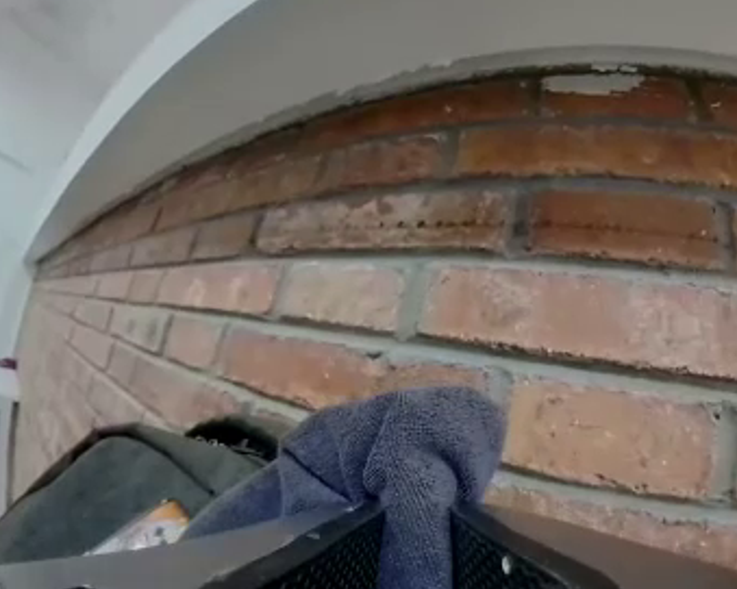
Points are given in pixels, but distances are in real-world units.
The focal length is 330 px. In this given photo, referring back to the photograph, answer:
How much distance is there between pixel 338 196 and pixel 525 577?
273mm

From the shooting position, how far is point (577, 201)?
0.17m

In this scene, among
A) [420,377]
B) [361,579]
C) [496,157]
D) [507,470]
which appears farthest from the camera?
[496,157]

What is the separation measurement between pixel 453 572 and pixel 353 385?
0.13 metres

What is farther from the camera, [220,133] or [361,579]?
[220,133]

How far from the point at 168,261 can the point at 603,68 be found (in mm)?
508

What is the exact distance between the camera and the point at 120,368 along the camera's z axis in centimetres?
40.7

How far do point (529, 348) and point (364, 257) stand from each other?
13.0 centimetres

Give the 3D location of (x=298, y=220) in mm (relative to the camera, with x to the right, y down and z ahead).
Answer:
(-61, -65, 292)

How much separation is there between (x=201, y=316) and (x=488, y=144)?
0.30 m

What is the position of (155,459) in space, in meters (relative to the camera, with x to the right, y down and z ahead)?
(-0.138, 0.098, 0.176)

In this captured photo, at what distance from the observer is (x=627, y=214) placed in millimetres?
152

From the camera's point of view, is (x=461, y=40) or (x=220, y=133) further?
(x=220, y=133)

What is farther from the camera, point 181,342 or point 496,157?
point 181,342

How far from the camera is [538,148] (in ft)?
0.64

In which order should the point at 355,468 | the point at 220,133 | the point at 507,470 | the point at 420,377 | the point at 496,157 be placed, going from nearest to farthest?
the point at 355,468 < the point at 507,470 < the point at 420,377 < the point at 496,157 < the point at 220,133

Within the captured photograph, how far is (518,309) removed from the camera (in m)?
0.17

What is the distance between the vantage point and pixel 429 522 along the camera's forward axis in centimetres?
8.6

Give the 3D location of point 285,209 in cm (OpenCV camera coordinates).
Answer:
(-7.7, -8.0, 30.8)

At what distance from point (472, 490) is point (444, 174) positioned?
203 mm

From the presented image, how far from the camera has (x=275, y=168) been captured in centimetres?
35.0

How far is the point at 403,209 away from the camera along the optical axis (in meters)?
0.23

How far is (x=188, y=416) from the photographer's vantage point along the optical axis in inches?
11.11
